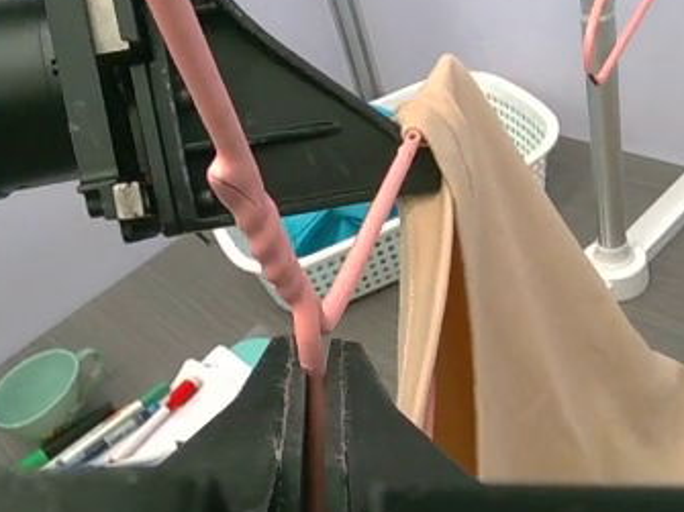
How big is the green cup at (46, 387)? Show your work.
Actual size ≈ 10.2 cm
Edges: (5, 429), (86, 348)
Size in the image = √((86 − 5)² + (429 − 348)²) = 115 px
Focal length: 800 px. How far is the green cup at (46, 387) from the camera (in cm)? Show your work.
Distance from the camera = focal length × actual size ÷ size in the image = 800 × 10.2 ÷ 115 = 71.0 cm
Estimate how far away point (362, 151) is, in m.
0.242
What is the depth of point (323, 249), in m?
0.765
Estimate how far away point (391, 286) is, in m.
0.797
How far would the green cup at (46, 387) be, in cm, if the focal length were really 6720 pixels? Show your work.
Distance from the camera = focal length × actual size ÷ size in the image = 6720 × 10.2 ÷ 115 = 596.0 cm
